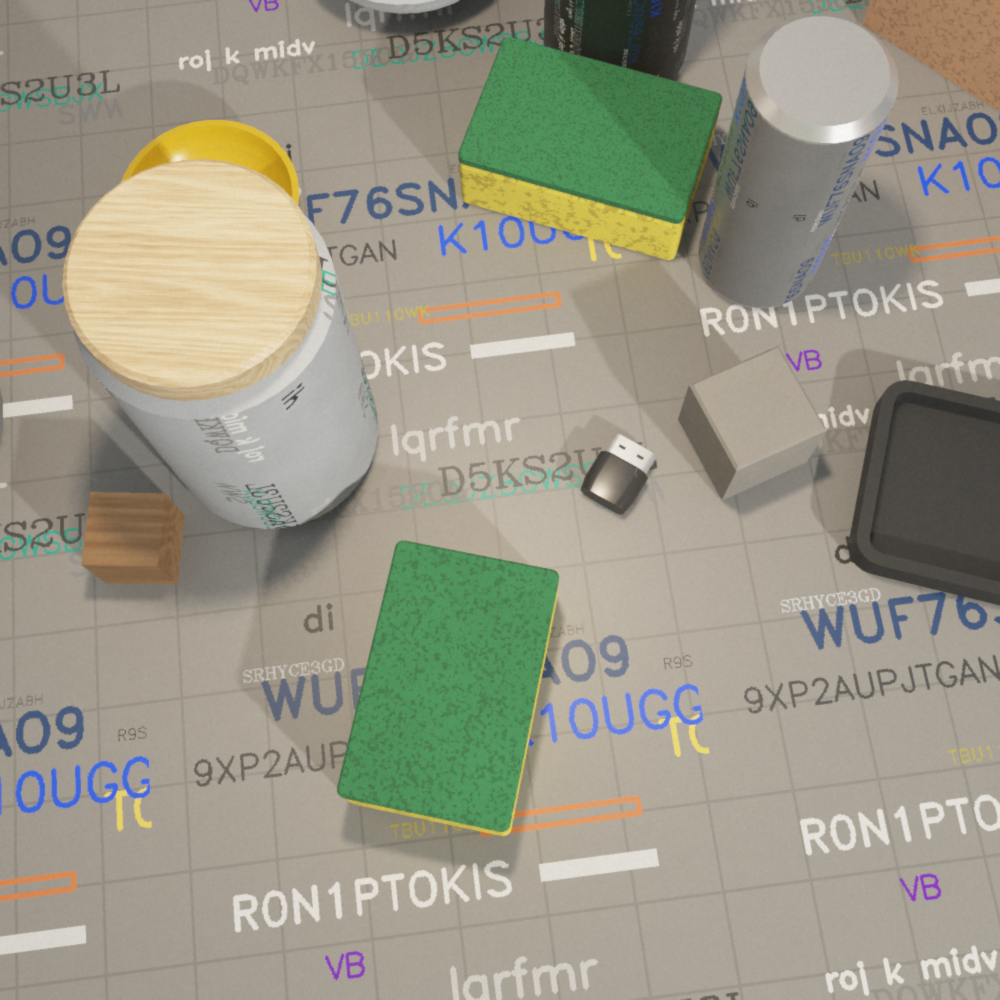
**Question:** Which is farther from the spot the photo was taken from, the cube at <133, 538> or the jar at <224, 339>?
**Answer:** cube

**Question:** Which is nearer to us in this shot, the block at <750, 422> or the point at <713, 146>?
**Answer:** block at <750, 422>

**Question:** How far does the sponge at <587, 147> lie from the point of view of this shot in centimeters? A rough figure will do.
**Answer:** 54

